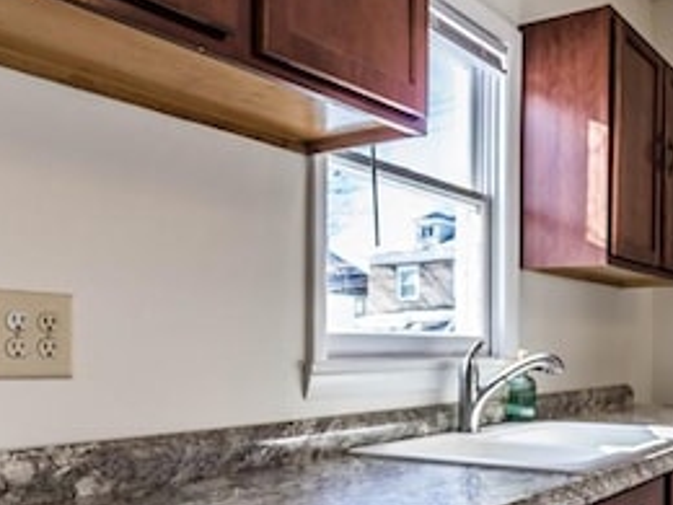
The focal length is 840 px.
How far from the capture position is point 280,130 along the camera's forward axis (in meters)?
1.61

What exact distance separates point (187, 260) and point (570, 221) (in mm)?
1255

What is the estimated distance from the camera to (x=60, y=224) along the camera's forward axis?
1297mm

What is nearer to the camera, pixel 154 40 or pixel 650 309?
pixel 154 40

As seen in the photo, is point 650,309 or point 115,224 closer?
point 115,224

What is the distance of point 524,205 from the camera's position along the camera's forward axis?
2.43m

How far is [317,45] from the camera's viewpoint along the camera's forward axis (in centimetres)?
131

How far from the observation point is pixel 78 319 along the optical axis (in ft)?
4.27

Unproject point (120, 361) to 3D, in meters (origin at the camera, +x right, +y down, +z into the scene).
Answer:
(-0.32, 0.17, 1.34)

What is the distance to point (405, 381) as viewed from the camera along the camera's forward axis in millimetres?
1939

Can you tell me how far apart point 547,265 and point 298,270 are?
97cm

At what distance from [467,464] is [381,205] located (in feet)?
2.50

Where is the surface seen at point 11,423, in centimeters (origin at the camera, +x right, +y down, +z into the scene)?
(-43, 24, 120)

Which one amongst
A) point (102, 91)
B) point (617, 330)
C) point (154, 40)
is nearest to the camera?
point (154, 40)

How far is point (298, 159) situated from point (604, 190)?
1015 mm

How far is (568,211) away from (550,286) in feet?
1.00

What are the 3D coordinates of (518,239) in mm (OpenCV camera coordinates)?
(537, -36, 2407)

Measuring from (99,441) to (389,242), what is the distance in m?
0.96

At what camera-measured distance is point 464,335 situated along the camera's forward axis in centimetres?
220

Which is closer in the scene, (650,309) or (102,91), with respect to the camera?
(102,91)

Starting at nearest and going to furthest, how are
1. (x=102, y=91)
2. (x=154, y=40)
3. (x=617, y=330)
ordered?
1. (x=154, y=40)
2. (x=102, y=91)
3. (x=617, y=330)

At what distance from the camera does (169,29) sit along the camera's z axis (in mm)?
1120

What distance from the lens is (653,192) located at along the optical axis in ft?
8.44
